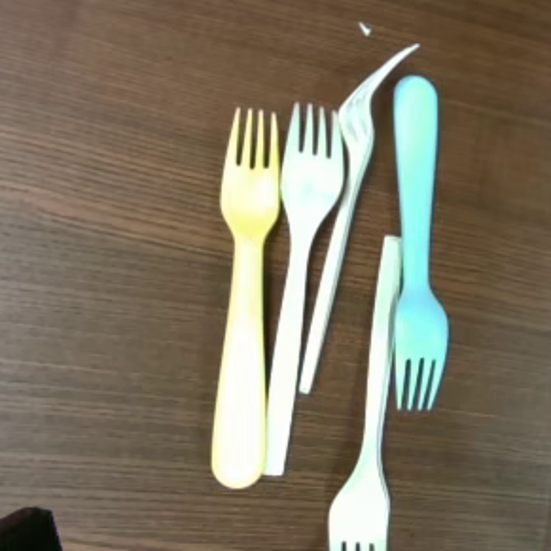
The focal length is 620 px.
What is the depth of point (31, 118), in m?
0.25
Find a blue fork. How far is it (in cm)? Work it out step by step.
Location: (423, 330)
Opposite edges: (421, 78), (421, 409)
Apparent size = 409 − 78 = 331 px
Actual size ≈ 15.7 cm
Depth = focal length × actual size / apparent size = 620 × 15.7 / 331 = 29.4 cm
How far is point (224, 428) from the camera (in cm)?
25.3
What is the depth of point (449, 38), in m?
0.31
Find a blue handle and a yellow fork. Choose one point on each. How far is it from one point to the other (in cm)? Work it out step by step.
Blue handle: pixel (415, 110), depth ≈ 29.1 cm
Yellow fork: pixel (250, 175), depth ≈ 26.9 cm
Offset in the image plane ≈ 8.3 cm
Depth offset = 29.1 − 26.9 = 2.2 cm
Total distance = √(offset in the image plane² + depth offset²) = √(8.3² + 2.2²) = 8.6 cm
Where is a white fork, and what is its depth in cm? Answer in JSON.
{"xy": [360, 510], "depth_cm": 26.3}
